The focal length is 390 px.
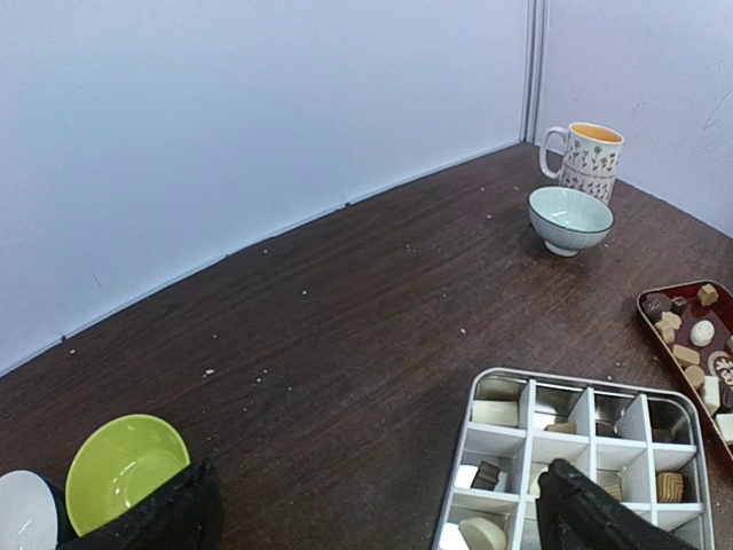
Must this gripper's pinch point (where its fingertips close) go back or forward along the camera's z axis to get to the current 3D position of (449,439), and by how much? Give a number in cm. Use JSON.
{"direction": "forward", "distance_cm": 19.1}

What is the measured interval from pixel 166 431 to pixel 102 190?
30.9cm

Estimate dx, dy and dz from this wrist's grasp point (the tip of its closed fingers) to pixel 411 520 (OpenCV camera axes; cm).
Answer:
(2.4, 11.1, 14.3)

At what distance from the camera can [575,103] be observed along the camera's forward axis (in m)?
0.677

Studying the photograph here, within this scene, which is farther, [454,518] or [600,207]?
[600,207]

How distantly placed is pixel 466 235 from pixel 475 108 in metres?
0.337

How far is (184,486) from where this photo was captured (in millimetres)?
75

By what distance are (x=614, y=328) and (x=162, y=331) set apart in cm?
49.8

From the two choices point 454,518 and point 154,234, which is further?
point 154,234

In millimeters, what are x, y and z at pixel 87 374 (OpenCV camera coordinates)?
(-329, 100, 347)

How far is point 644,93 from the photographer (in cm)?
53.8

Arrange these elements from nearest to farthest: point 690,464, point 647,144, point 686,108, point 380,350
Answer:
point 690,464
point 380,350
point 686,108
point 647,144

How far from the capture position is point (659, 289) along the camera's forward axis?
36.4cm

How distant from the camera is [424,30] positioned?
0.525 m

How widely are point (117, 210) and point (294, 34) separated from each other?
31.7 cm

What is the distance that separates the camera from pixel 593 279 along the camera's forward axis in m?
0.412

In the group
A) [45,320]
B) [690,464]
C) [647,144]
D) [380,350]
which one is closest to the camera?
[690,464]

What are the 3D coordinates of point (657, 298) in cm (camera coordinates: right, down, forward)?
(30.9, 1.3, 34.6)

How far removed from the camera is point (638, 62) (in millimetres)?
517

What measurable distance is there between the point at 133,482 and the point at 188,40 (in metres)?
0.460

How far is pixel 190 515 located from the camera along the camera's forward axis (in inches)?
2.96

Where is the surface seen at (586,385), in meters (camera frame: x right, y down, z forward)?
(0.154, 0.073, 0.248)

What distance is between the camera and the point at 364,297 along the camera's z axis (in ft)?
1.370

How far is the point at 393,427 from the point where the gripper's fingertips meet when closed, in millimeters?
212

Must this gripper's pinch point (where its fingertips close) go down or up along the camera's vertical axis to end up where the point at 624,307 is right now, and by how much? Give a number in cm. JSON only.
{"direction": "up", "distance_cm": 2.9}

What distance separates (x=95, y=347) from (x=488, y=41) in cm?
80.4

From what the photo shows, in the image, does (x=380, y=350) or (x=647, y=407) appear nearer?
(x=647, y=407)
